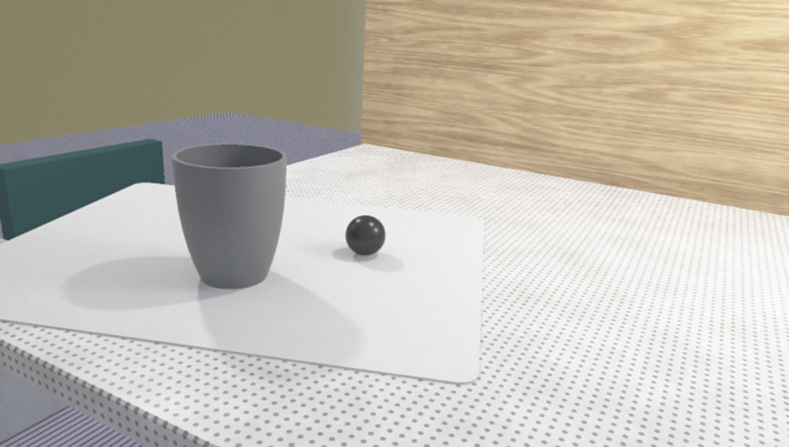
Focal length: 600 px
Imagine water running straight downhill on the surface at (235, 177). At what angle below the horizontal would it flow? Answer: about 89 degrees
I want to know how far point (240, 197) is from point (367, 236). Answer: about 15 cm
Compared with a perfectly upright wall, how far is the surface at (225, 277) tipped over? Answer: about 19 degrees
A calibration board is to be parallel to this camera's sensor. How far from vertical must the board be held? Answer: about 19 degrees
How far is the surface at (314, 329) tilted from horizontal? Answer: about 0 degrees
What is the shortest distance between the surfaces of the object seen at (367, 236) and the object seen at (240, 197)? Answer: about 8 cm
